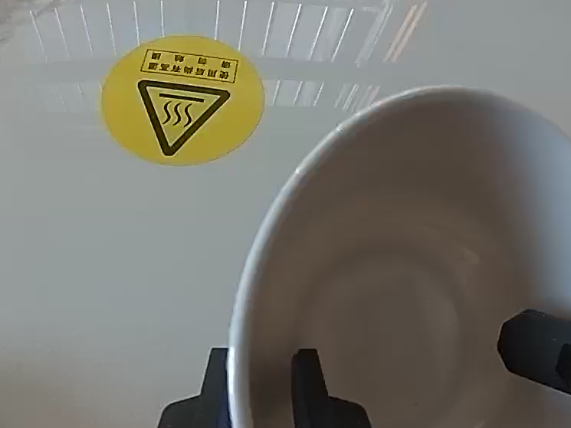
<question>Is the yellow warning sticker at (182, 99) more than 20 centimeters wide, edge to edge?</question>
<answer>no</answer>
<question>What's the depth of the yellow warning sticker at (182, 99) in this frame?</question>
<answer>27.0 centimeters</answer>
